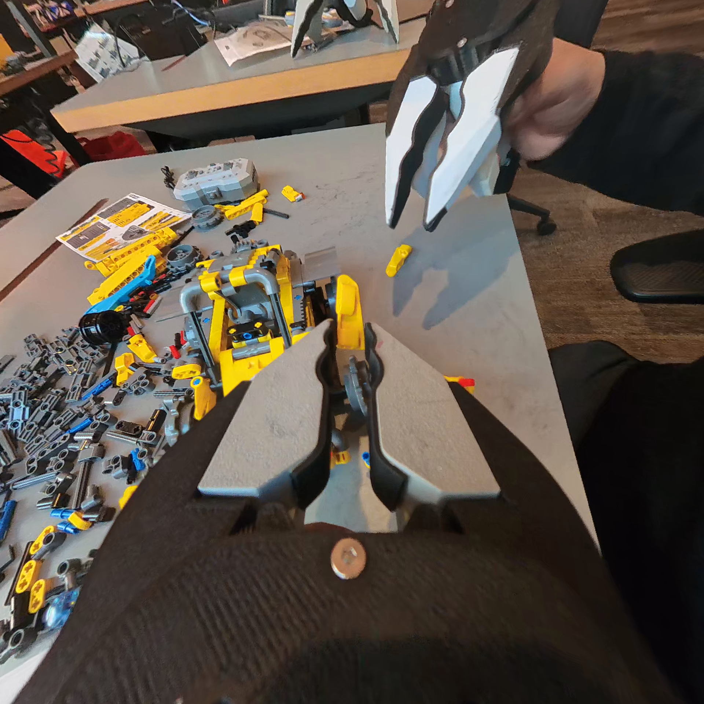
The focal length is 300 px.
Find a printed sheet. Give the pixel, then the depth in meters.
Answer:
[122,225], 0.416 meters

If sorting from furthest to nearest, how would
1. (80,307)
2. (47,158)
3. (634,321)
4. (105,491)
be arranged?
1. (47,158)
2. (634,321)
3. (80,307)
4. (105,491)

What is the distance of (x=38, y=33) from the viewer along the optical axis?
138.4 cm

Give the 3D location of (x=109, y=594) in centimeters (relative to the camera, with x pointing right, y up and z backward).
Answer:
(-4.0, -4.0, -4.9)

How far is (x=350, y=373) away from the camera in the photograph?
7.02 inches

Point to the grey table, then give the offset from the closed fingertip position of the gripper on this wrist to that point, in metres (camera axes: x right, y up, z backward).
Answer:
(476,343), offset (0.092, -0.008, -0.066)

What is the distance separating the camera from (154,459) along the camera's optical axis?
7.69 inches

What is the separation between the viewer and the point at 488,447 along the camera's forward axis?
73 mm

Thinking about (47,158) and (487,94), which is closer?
(487,94)

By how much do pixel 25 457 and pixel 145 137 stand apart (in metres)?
3.634

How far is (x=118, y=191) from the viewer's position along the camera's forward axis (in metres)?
0.488

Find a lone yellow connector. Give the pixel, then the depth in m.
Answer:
[397,259], 0.273 m

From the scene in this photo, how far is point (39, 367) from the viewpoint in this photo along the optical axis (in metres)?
0.267

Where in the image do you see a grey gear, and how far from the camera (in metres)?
(356, 385), 0.173 metres

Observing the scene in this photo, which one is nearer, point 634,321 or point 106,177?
point 106,177

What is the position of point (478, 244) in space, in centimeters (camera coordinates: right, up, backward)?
(11.9, 10.1, -27.8)

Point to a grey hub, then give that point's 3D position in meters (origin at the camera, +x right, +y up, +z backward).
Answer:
(217, 180), at (-0.170, 0.217, -0.374)

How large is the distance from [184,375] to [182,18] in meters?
1.055

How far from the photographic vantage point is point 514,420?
0.600 ft

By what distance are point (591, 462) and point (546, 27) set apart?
283 mm

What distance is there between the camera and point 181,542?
5.5 cm

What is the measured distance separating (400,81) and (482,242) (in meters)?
0.144
